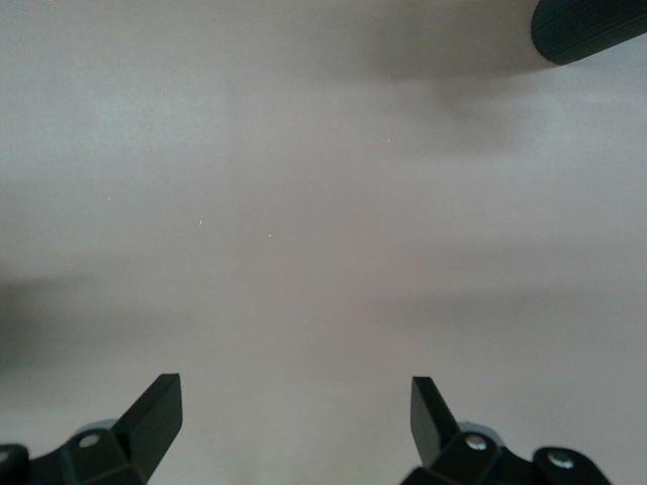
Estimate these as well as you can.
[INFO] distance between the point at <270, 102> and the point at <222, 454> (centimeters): 55
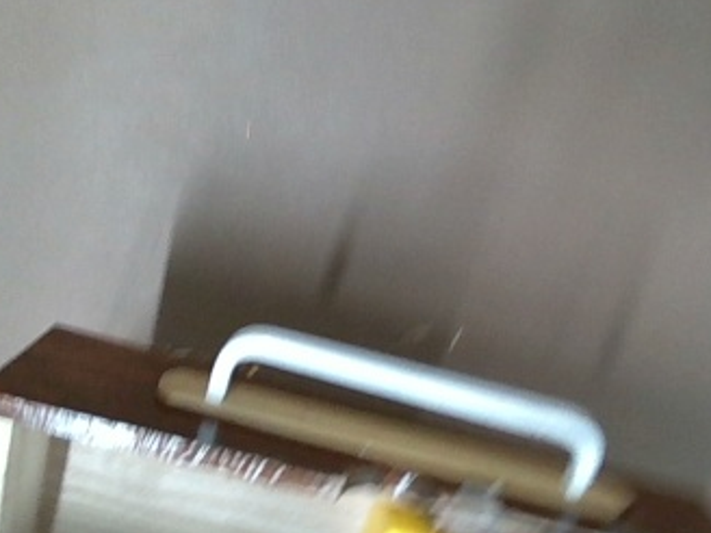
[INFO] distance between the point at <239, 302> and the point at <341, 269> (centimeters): 6
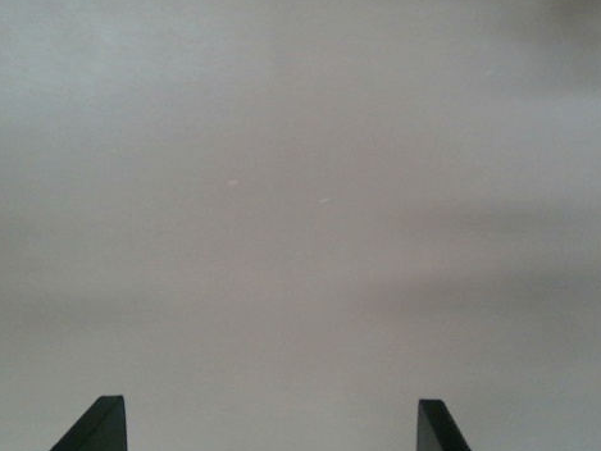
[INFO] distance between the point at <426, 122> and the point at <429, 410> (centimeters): 41
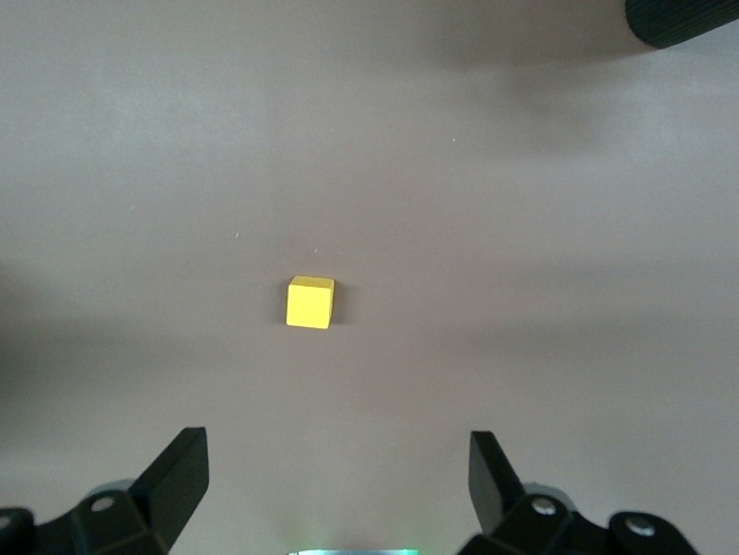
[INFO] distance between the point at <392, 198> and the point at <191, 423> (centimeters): 41
